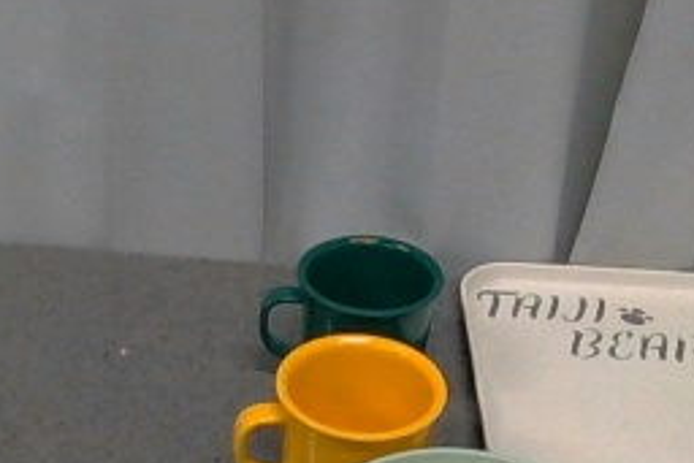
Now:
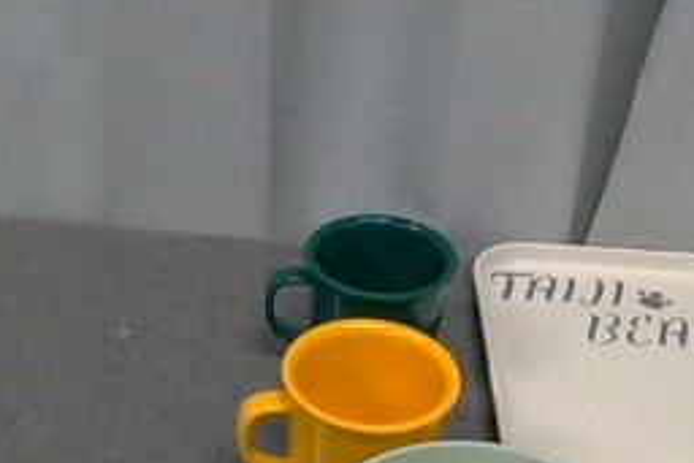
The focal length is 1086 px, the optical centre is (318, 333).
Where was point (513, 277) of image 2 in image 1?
[499, 296]
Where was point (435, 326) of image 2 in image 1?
[422, 341]
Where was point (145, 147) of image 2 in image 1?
[142, 173]
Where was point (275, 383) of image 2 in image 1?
[269, 396]
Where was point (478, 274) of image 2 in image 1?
[465, 293]
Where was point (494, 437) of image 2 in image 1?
[480, 445]
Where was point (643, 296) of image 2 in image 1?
[625, 313]
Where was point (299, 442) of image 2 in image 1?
[293, 452]
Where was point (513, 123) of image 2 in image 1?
[496, 147]
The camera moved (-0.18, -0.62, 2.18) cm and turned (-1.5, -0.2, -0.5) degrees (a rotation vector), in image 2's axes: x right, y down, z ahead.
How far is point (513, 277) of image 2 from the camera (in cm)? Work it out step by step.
Same point in image 1: (499, 296)
Lens distortion: small
Corrected for the turn = (499, 296) rotated by (1.5, 0.2, 0.5) degrees = (504, 269)
Disparity in x = 504 - 513 = -9 px, too small to triangulate
Estimated depth ≈ 65.9 cm
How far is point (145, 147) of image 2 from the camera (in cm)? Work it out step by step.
Same point in image 1: (142, 173)
Lens distortion: small
Corrected for the turn = (142, 173) rotated by (1.5, 0.2, 0.5) degrees = (147, 142)
Disparity in y = 142 - 147 = -5 px, too small to triangulate
Estimated depth ≈ 65.9 cm
